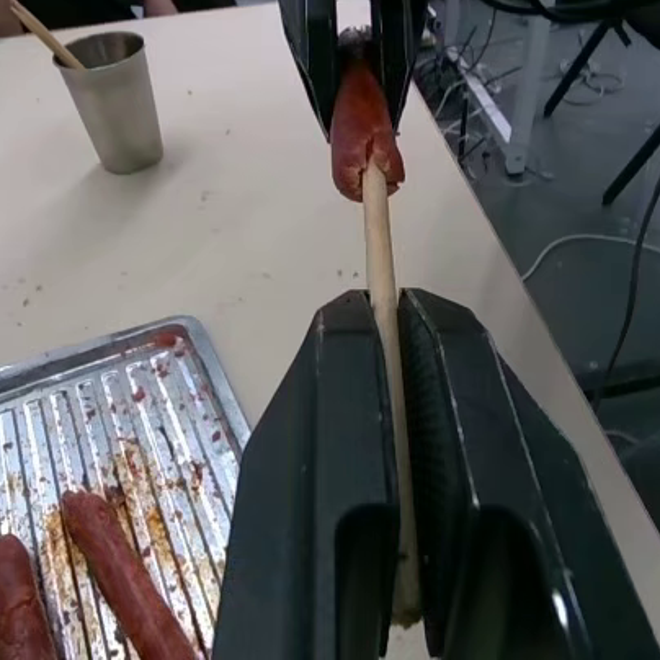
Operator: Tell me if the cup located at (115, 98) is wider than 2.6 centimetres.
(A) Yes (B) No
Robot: (A) Yes
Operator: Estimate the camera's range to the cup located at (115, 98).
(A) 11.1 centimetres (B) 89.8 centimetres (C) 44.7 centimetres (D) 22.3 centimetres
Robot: (C) 44.7 centimetres
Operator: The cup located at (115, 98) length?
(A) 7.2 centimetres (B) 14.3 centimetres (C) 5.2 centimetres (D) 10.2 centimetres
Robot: (D) 10.2 centimetres
